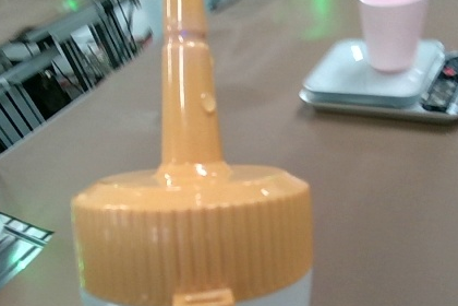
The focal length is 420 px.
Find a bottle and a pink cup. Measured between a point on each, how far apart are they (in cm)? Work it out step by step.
Bottle: at (193, 248), depth ≈ 7.9 cm
Pink cup: at (392, 3), depth ≈ 44.4 cm
Gap in the image plane ≈ 27.2 cm
Depth gap = 44.4 - 7.9 = 36.5 cm
Total distance = √(gap in the image plane² + depth gap²) = √(27.2² + 36.5²) = 45.5 cm
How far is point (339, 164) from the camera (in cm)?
46.4
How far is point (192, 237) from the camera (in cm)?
7.8
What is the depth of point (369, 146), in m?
0.475
